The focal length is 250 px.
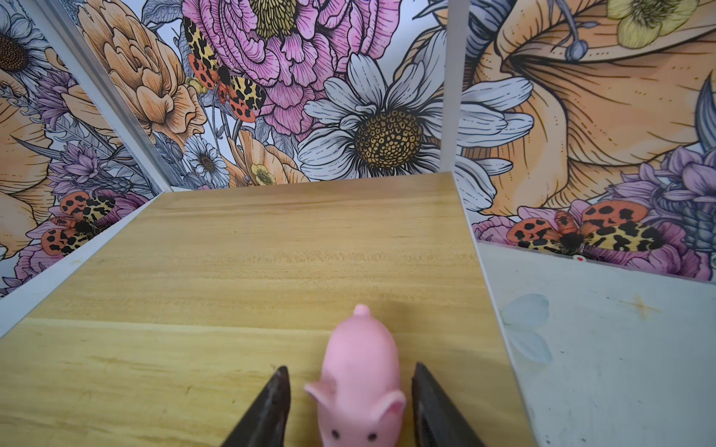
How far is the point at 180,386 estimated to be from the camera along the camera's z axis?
118 millimetres

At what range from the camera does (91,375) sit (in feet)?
0.43

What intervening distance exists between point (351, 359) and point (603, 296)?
0.35 m

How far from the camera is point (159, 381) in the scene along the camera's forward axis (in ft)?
0.40

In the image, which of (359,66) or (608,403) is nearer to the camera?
(608,403)

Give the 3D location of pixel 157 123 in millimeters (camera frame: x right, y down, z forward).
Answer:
(-441, -240, 571)

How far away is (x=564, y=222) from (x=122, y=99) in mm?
870

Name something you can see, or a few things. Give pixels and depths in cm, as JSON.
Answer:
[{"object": "pink pig", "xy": [360, 371], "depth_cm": 8.4}]

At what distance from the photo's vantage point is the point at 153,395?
0.12 metres

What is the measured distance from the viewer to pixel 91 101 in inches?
21.35

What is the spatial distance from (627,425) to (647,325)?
0.354 feet

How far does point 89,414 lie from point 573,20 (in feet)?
1.36

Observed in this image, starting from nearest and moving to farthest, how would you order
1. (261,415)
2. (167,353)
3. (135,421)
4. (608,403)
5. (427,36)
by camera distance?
(261,415)
(135,421)
(167,353)
(608,403)
(427,36)

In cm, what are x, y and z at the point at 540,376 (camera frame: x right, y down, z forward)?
(18.1, 12.6, 24.0)

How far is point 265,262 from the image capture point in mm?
168

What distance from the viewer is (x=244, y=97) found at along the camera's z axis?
1.383ft

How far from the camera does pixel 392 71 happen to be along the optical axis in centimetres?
30.2

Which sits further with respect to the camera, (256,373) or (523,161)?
(523,161)
